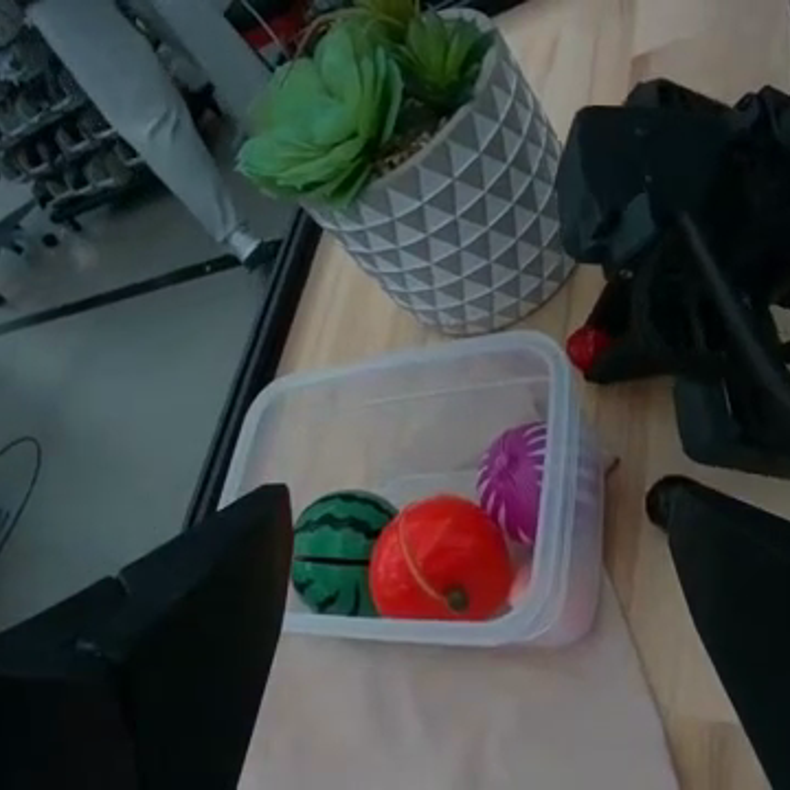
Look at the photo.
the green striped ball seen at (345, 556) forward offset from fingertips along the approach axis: 18.1 cm.
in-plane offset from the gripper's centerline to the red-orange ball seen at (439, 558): Left by 0.3 cm, then down by 10.0 cm.
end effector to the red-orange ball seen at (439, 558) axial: 14.9 cm.
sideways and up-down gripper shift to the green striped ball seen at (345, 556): Left by 4.5 cm, then down by 12.0 cm.
